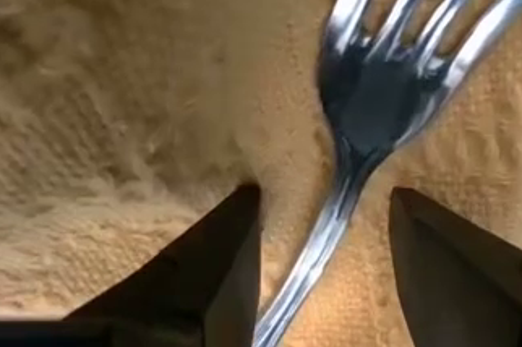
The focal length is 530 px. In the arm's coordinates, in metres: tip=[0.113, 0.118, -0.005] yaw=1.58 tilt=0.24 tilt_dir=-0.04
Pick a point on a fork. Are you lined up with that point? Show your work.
Fork: pixel (375, 104)
Going straight down, the gripper lands at: (332, 207)
Error right in the picture ~ 0.006 m
Error up in the picture ~ 0.027 m
Picture right, in the arm's axes = (cos(yaw), sin(yaw)) = (cos(1.58), sin(1.58)) = (-0.009, 1.000)
Picture up, in the arm's axes = (-sin(yaw), cos(yaw)) = (-1.000, -0.009)
Move = error right * picture right + error up * picture up = 0.006 * (-0.009, 1.000) + 0.027 * (-1.000, -0.009) = (-0.027, 0.006) m
New position = tip + move = (0.113, 0.118) + (-0.027, 0.006) = (0.086, 0.124) m
Length of the move = sqrt((-0.027)**2 + 0.006**2) = 0.028 m
Lined up (within 0.02 m)? 0.028 >= 0.02, so no
